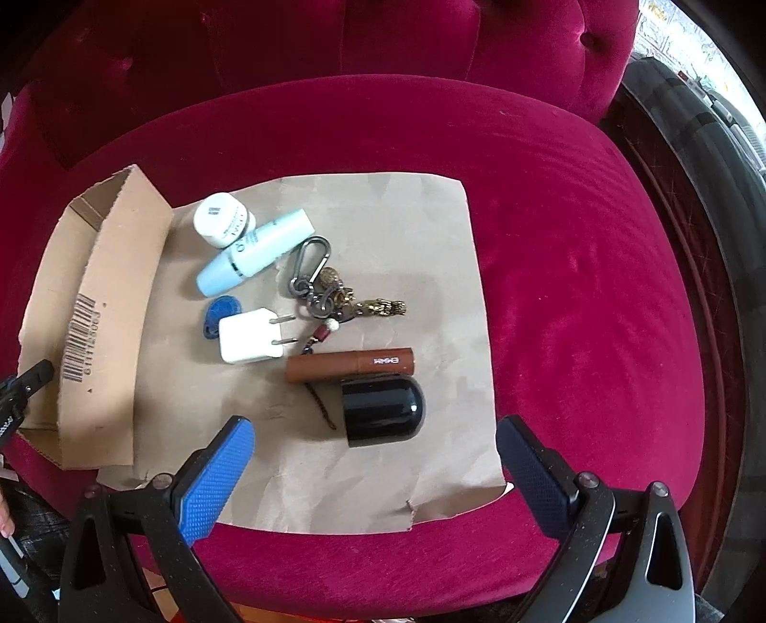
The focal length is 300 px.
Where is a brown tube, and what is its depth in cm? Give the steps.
Location: (352, 363)
Endpoints: (285, 369), (414, 360)
Apparent span = √((414 - 285)² + (369 - 360)²) = 129 px
Actual span ≈ 7.2 cm
Depth = focal length · actual span / apparent span = 300 · 7.2 / 129 = 16.7 cm
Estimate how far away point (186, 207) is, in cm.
20.1
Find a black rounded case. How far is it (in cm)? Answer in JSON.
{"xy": [383, 409], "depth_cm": 13.6}
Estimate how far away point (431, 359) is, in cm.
17.3
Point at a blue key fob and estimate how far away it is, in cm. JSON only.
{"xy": [220, 309], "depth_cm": 17.9}
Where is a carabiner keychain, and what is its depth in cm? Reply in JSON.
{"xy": [331, 287], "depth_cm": 18.4}
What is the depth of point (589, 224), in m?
0.214
